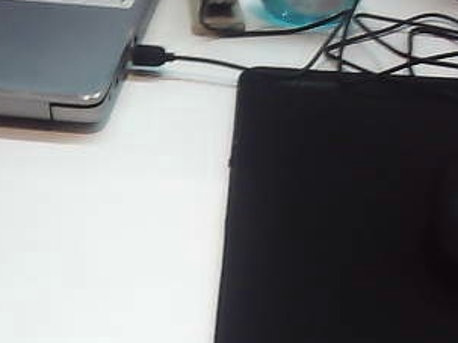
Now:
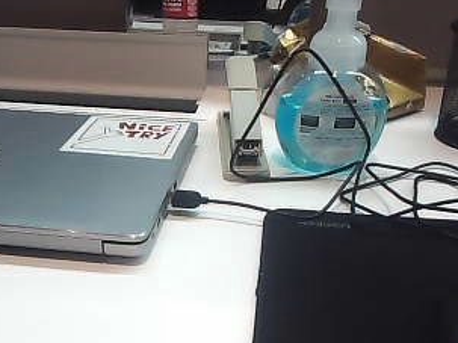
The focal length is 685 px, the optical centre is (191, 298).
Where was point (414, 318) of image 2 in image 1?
[409, 188]
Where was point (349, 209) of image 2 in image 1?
[336, 66]
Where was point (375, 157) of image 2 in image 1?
[365, 8]
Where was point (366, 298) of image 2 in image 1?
[355, 167]
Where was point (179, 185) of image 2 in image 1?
[140, 39]
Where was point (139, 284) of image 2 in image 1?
[96, 155]
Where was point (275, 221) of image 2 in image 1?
[252, 80]
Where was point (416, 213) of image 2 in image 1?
[411, 70]
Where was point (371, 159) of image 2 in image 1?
[360, 9]
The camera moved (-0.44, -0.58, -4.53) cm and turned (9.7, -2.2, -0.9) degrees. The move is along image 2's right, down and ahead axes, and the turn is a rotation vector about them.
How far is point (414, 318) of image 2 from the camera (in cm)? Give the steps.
Same point in image 1: (409, 188)
Lens distortion: small
With the camera's turn undone = (409, 188) rotated by (-9.7, 2.2, 0.9) degrees = (436, 308)
Disparity in x = 436 - 414 = 22 px
Pixels from centre = 436 - 191 = 245 px
Depth = (focal length * move right - pixels from centre * move ahead) / disparity = (685 * (-0.44) - 245 * (-4.53)) / 22 = (-301.4 - (-1109.85)) / 22 = 808.45 / 22 = 36.7 cm
